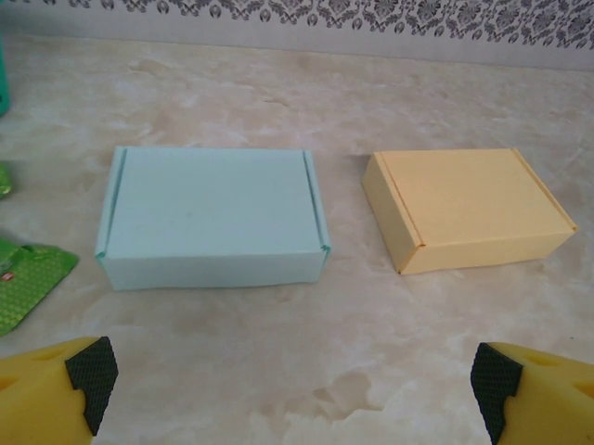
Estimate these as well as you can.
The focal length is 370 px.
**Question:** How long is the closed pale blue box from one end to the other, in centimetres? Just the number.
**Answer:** 15.3

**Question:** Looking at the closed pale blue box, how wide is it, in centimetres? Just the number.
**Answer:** 10.9

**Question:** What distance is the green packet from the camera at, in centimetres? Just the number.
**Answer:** 24.2

